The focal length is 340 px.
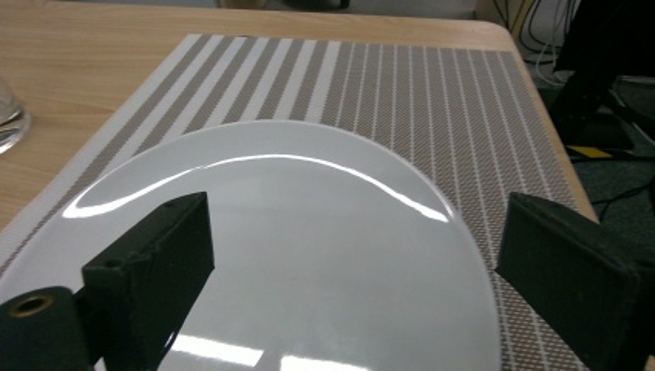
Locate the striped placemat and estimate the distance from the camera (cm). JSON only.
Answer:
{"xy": [371, 85], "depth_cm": 26.1}

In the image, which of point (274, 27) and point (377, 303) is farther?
point (274, 27)

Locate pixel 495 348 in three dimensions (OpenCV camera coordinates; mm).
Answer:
(60, 58, 118)

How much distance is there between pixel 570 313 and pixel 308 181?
0.443ft

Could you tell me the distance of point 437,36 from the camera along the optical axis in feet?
1.03

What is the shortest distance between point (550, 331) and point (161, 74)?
1.008ft

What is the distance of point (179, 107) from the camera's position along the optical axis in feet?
0.81

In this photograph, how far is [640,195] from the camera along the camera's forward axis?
940 mm

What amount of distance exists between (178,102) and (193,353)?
0.598 feet

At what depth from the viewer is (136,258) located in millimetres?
63

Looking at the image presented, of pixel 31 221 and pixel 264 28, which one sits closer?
pixel 31 221

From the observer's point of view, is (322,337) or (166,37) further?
(166,37)

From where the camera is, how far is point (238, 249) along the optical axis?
163 mm

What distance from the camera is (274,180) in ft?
0.62

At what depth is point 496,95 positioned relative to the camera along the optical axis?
251 millimetres

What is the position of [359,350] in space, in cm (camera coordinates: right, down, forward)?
(1.3, 6.5, 13.2)

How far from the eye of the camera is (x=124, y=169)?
179 mm

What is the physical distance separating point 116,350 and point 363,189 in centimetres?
13.5
